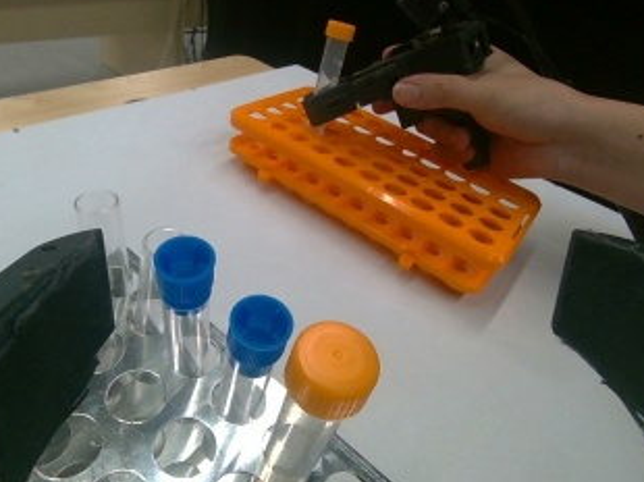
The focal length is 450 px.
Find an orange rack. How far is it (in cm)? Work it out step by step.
Pixel: (447, 215)
Opposite edges: (232, 112), (513, 253)
Apparent size = √((513 - 232)² + (253 - 112)²) = 314 px
Actual size ≈ 23.9 cm
Distance from the camera = focal length · actual size / apparent size = 450 · 23.9 / 314 = 34.3 cm
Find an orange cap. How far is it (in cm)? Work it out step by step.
Pixel: (331, 368)
Opposite edges: (310, 414), (352, 328)
Apparent size = √((352 - 310)² + (414 - 328)²) = 96 px
Actual size ≈ 2.2 cm
Distance from the camera = focal length · actual size / apparent size = 450 · 2.2 / 96 = 10.3 cm
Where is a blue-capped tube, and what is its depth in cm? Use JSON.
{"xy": [185, 258], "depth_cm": 12.6}
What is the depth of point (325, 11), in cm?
125.9
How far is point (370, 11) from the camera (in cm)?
116.3
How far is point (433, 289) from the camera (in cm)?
32.5
